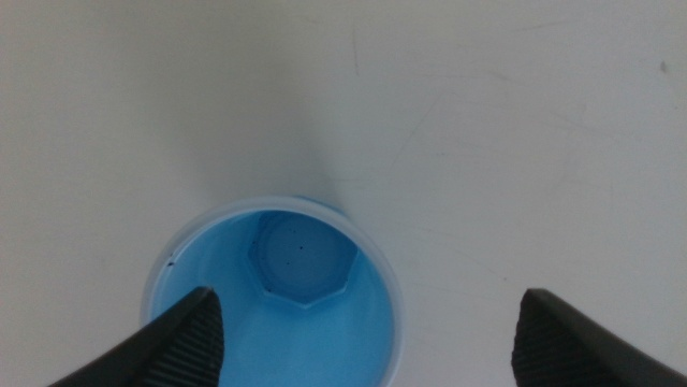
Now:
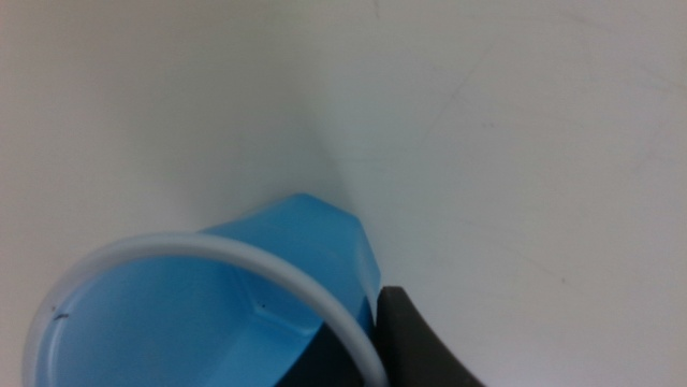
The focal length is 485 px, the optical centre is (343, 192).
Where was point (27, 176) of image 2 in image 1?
[79, 189]
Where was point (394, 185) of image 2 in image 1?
[368, 199]
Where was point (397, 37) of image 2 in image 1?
[370, 87]
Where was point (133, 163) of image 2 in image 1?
[164, 180]
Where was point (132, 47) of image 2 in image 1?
[169, 92]
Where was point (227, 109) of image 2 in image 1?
[239, 138]
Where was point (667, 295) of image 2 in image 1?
[588, 292]
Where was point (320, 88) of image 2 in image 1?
[311, 124]
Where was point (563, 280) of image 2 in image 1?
[503, 278]
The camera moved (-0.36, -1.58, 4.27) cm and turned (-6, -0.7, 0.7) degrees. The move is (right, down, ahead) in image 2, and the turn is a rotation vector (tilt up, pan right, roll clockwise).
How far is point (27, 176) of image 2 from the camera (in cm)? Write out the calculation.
Match in image 1: (79, 189)
Lens distortion: small
Without the rotation = (79, 189) rotated by (6, 0.7, -0.7) degrees = (85, 141)
Shift in x = 85 - 27 = 58 px
Pixels from centre = 85 - 343 = -258 px
Depth = (focal length * move right - pixels from centre * move ahead) / shift = (485 * (-0.36) - (-258) * 4.27) / 58 = (-174.6 - (-1101.66)) / 58 = 927.06 / 58 = 16.0 cm
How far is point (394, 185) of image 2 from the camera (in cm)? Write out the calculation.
Match in image 1: (368, 199)
Lens distortion: small
Without the rotation = (368, 199) rotated by (6, 0.7, -0.7) degrees = (374, 148)
Shift in y = 148 - 185 = -37 px
Pixels from centre = 148 - 192 = -44 px
Depth = (focal length * move down - pixels from centre * move ahead) / shift = (485 * (-1.58) - (-44) * 4.27) / (-37) = (-766.3 - (-187.88)) / (-37) = -578.42 / (-37) = 15.6 cm
